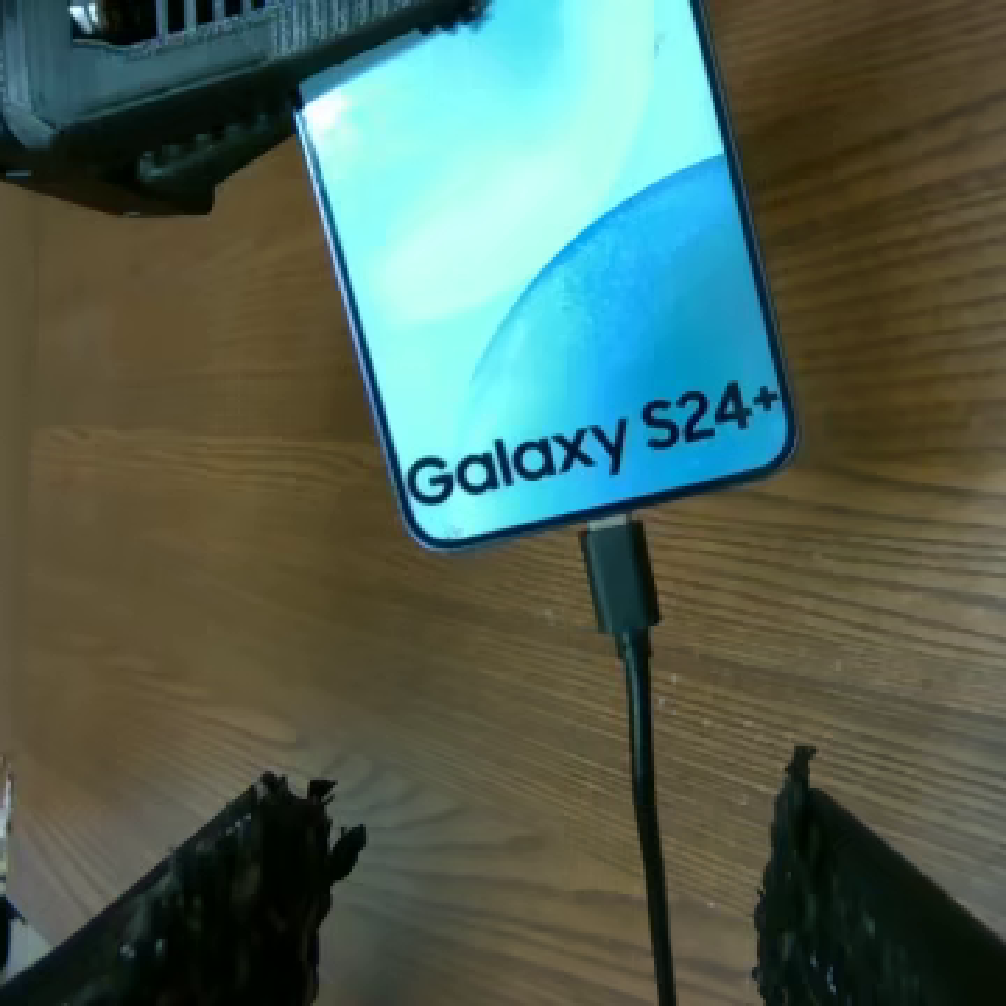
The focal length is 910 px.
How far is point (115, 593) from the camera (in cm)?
68.0
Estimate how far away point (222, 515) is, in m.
0.575
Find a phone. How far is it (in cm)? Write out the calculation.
Position in the image: (537, 213)
Edges: (349, 304), (746, 212)
Span in the image = sqrt((746 - 349)^2 + (304 - 212)^2) = 408 px
Real span: about 7.4 cm
Depth = focal length * real span / span in the image = 910 * 7.4 / 408 = 16.5 cm
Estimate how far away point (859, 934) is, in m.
0.071
